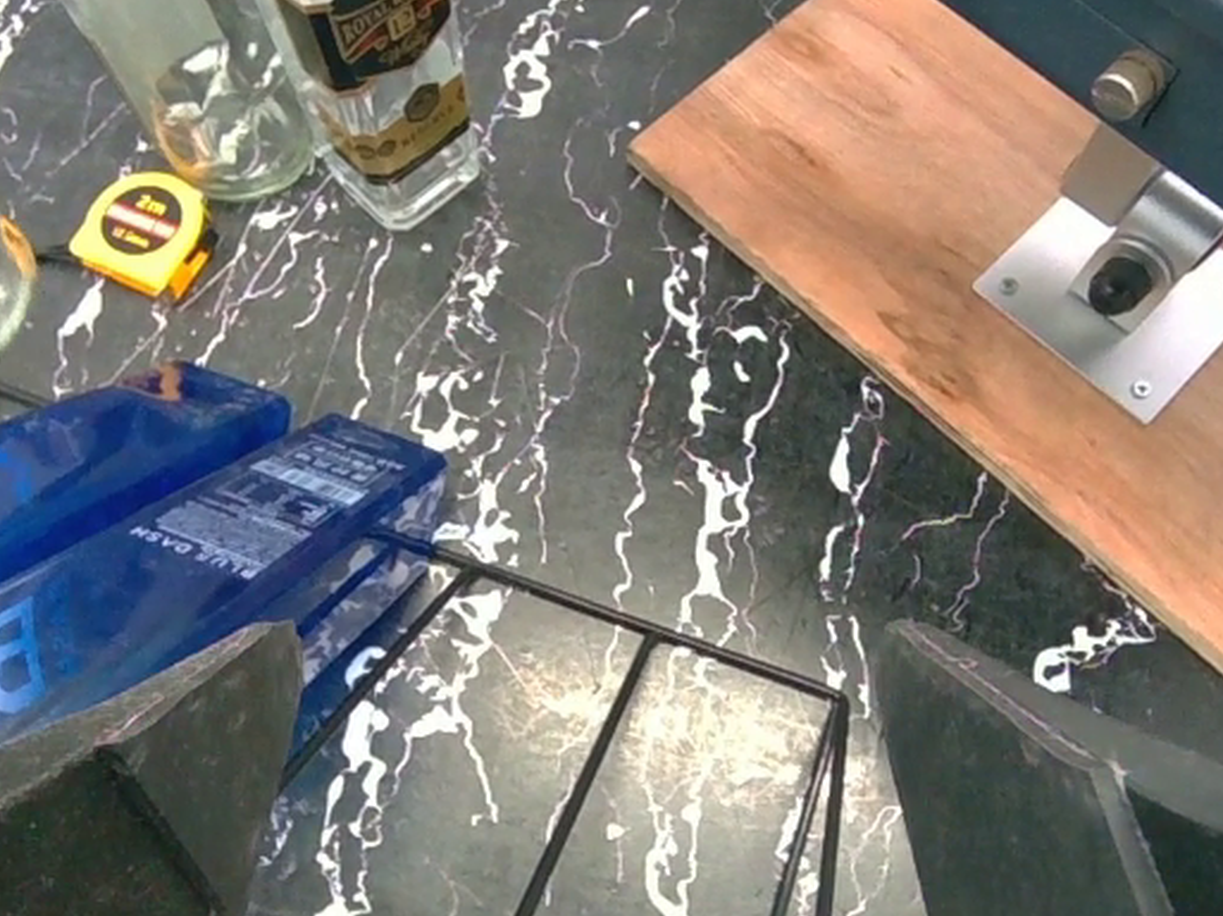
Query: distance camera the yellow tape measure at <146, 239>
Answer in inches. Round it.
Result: 19 inches
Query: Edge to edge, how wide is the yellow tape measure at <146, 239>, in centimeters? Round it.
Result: 6 centimeters
